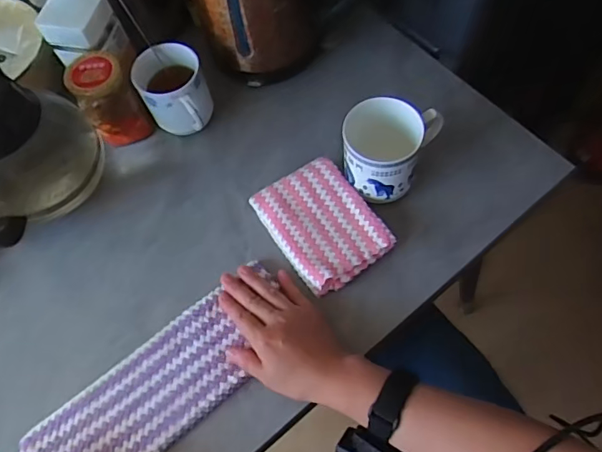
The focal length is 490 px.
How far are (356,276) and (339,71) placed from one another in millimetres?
288

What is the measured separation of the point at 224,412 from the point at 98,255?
0.239m

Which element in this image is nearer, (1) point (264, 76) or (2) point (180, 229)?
(2) point (180, 229)

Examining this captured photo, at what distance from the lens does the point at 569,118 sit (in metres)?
1.055

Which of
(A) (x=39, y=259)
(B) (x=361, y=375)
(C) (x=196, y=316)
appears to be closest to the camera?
(B) (x=361, y=375)

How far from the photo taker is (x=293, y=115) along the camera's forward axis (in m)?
0.635

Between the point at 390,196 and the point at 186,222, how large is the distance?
0.245 metres

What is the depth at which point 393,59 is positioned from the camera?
64.9cm

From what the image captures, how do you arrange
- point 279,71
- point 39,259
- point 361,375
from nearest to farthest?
point 361,375
point 39,259
point 279,71

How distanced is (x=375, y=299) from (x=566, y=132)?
799mm

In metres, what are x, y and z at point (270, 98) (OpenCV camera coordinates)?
(-0.040, -0.168, 0.648)

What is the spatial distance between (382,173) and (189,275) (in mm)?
247

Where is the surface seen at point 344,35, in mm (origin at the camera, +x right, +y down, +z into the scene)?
(60, -261, 667)

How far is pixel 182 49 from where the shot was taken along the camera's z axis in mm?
581

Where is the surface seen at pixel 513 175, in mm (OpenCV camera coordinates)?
(245, -59, 552)

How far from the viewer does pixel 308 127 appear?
0.626 m

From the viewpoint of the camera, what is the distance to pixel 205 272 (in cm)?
56.6

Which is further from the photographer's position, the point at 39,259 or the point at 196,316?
the point at 39,259

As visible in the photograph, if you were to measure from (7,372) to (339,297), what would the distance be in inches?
14.39

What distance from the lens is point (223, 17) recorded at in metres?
0.572

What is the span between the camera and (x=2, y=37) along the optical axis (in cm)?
66.7

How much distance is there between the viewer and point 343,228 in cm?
54.1

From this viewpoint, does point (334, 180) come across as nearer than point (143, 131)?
Yes
